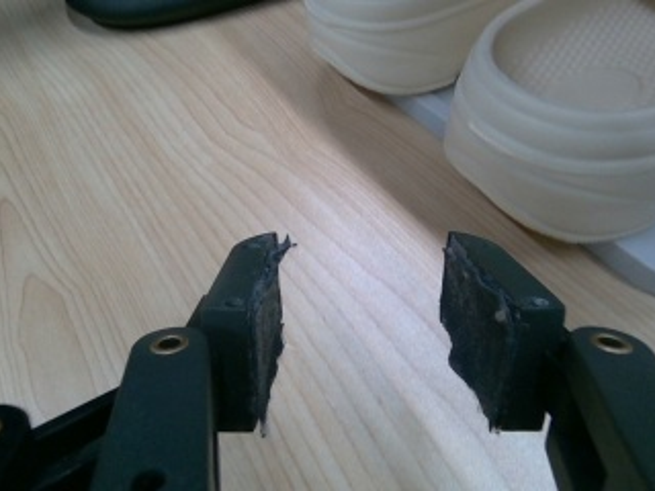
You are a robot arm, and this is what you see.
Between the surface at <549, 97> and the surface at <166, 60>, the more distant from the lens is the surface at <166, 60>.
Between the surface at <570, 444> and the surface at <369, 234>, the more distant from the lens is the surface at <369, 234>.
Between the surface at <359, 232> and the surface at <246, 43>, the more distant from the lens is the surface at <246, 43>.
